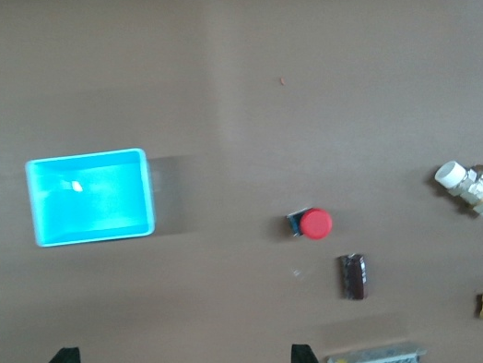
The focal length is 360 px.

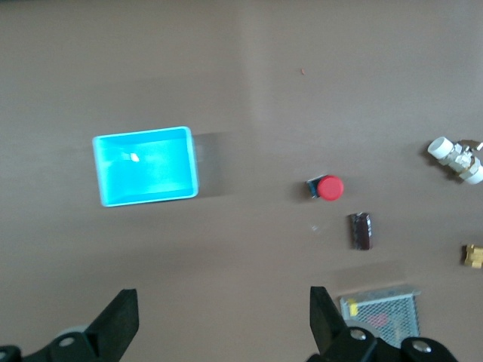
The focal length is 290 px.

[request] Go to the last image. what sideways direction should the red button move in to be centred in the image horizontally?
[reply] left
